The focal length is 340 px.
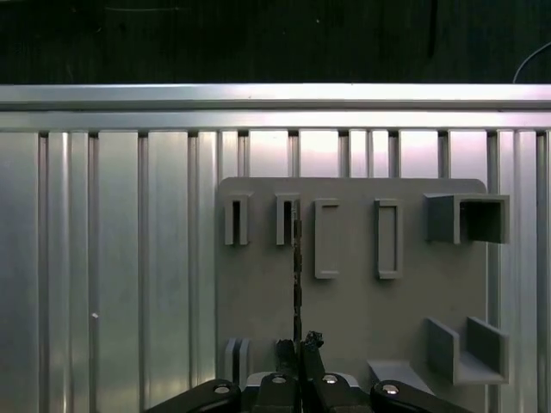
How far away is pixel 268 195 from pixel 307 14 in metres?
1.031

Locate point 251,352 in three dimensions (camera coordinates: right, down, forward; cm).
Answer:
(-1.7, 10.9, 26.2)

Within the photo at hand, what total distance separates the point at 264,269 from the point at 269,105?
5.03 inches

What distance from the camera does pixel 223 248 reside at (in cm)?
26.2

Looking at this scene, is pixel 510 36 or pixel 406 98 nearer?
pixel 406 98

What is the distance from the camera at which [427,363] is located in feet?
0.857

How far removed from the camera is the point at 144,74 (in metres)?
1.065

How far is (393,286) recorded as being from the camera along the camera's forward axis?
0.261m

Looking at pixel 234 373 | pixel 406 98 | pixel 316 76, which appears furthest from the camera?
pixel 316 76

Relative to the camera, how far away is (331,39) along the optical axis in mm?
1078

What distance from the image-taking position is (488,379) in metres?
0.223

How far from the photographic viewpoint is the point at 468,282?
10.29 inches

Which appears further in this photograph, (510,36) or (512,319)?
(510,36)

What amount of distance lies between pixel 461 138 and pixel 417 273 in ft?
0.368

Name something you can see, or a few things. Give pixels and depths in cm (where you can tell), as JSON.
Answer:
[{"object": "plate", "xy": [352, 311], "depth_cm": 26.1}, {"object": "stick", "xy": [298, 276]}, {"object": "small slotted holders", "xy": [287, 219], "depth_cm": 24.3}]

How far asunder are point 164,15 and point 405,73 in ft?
2.593

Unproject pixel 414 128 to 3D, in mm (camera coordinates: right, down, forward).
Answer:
(111, -65, 269)

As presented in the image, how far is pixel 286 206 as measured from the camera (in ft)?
0.790
